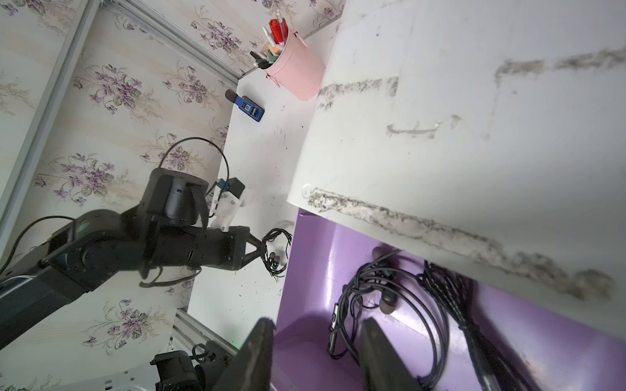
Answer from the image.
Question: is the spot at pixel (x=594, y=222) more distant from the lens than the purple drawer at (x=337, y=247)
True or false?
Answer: false

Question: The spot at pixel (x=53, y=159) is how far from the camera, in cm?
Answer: 54.5

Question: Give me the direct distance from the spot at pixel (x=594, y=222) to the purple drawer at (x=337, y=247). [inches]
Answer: 6.4

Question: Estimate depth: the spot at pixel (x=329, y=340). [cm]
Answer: 20.8

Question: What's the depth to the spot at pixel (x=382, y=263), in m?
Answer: 0.187

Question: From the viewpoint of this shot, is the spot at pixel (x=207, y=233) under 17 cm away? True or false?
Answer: false

